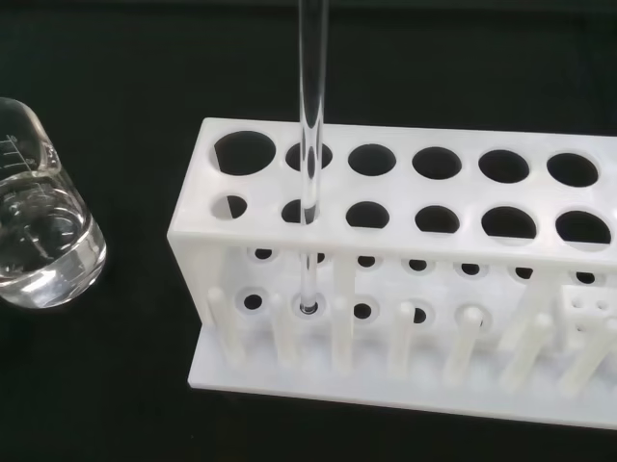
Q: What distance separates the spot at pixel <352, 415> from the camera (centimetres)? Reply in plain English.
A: The camera's distance to the spot at pixel <352, 415> comes out to 28.3 cm.
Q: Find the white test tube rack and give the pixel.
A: <415, 290>
